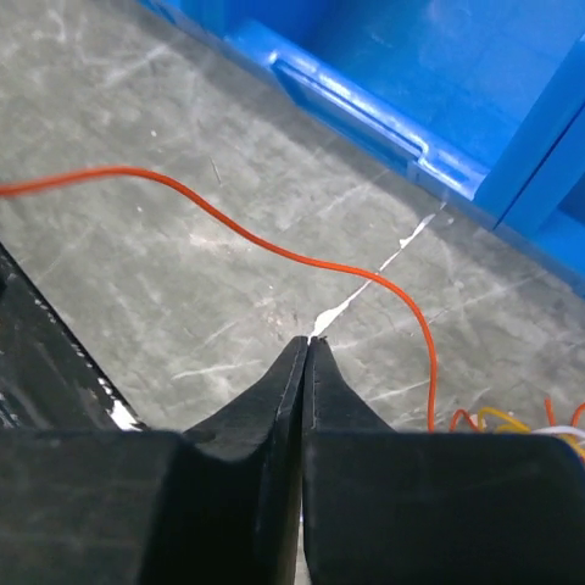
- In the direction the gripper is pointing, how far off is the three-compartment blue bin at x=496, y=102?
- I'd say 5.4 inches.
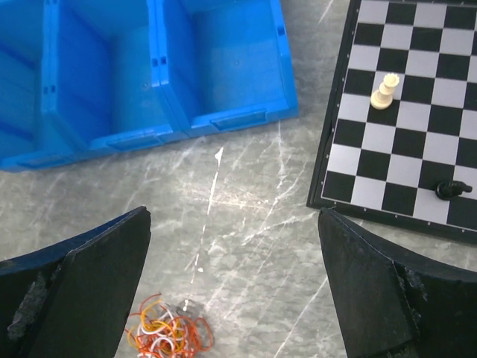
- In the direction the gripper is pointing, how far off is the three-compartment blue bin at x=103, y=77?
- I'd say 13.4 inches.
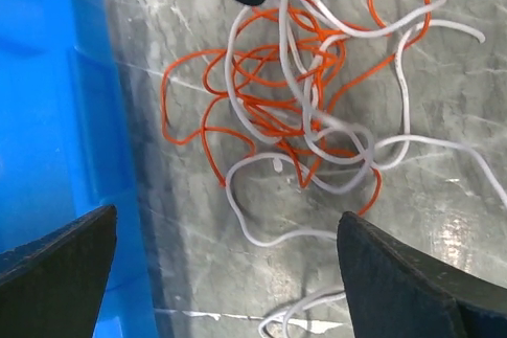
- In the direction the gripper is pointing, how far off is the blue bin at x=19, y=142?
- I'd say 3.9 inches.
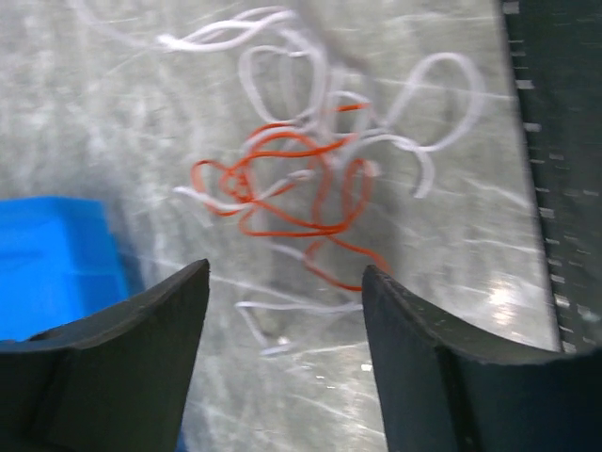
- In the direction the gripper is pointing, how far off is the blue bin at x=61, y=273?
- I'd say 0.6 inches.
